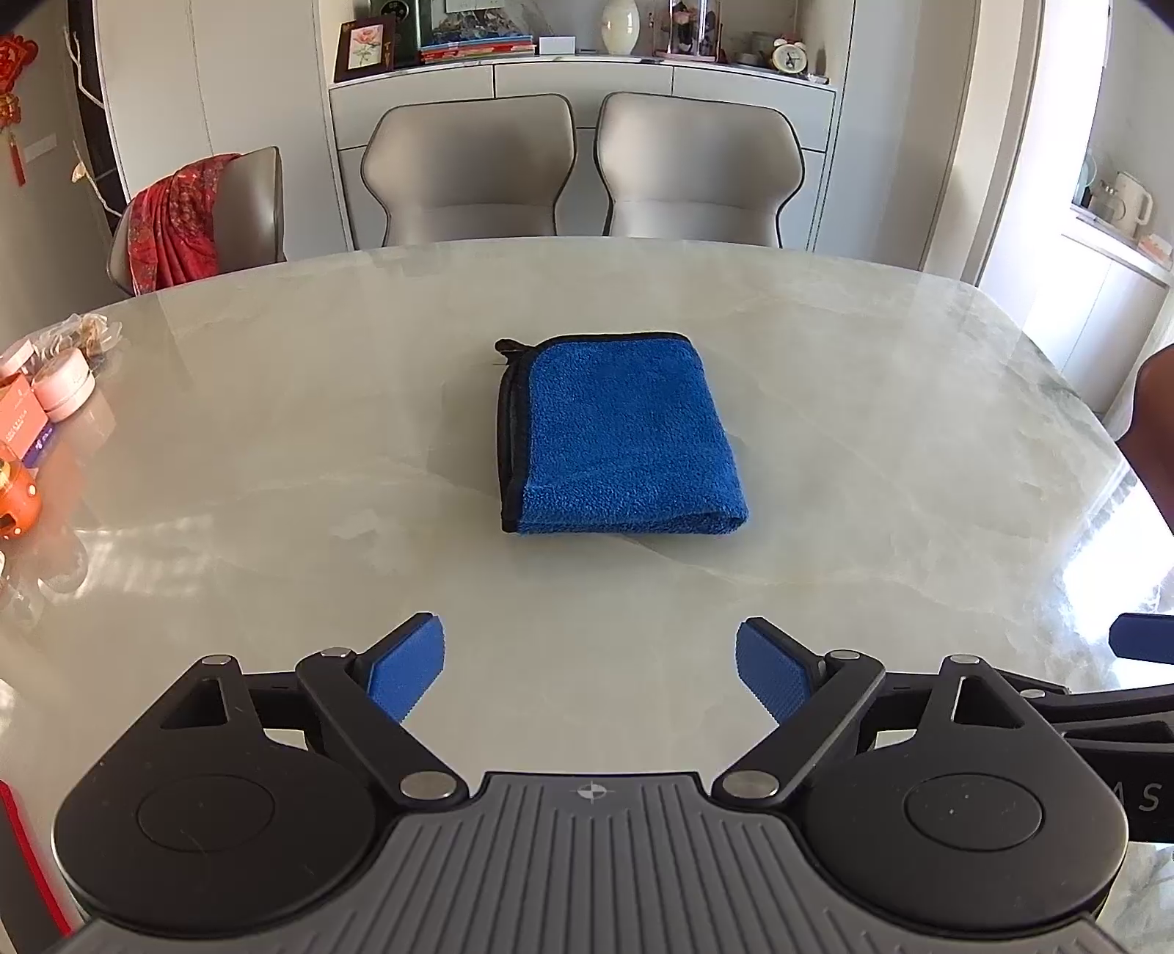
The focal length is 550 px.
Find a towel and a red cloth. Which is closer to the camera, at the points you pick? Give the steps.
Towel: pixel (609, 428), depth: about 35.6 cm
Red cloth: pixel (169, 236), depth: about 76.6 cm
Compare the depths: 35.6 < 76.6
Answer: towel
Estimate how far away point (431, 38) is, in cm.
106.2
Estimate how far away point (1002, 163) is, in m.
0.859
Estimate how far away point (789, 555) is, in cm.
31.5
